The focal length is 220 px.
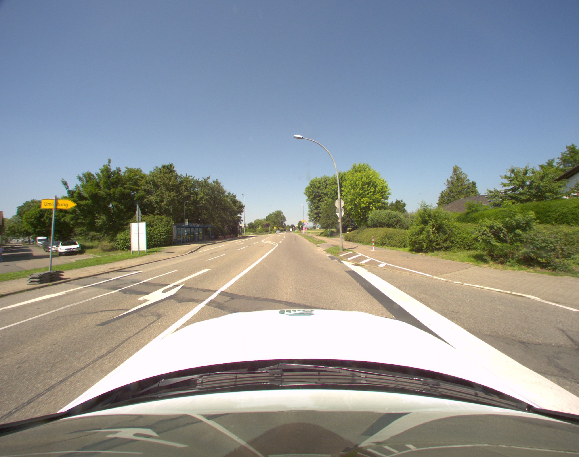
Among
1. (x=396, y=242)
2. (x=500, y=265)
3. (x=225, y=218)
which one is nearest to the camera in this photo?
(x=500, y=265)

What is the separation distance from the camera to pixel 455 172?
137 feet

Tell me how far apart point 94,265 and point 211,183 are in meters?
28.1

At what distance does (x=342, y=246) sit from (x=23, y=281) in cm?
1688

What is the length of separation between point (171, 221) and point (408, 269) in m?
24.8

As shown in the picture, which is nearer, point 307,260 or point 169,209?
point 307,260

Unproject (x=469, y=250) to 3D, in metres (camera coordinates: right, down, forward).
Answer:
(9.22, 1.23, 11.35)

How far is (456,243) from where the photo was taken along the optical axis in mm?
11562

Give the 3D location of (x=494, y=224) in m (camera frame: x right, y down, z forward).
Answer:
(7.78, -0.09, 8.41)

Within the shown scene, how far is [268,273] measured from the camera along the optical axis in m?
7.55

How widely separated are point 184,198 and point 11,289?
22.7 metres

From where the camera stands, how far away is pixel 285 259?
11112 millimetres

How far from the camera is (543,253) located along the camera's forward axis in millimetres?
6763

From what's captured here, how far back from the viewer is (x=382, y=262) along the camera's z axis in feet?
30.8

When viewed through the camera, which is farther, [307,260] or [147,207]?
[147,207]

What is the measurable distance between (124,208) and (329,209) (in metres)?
30.6

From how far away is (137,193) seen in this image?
26.1 metres

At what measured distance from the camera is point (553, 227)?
1073cm

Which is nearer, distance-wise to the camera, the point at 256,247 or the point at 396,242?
the point at 396,242

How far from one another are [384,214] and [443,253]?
43.3 feet

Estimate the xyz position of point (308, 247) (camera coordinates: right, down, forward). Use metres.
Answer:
(1.27, 1.66, 17.99)

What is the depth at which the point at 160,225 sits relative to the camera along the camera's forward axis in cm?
2363

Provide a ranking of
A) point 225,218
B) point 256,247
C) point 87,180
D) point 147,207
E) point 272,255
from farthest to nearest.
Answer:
1. point 225,218
2. point 147,207
3. point 87,180
4. point 256,247
5. point 272,255
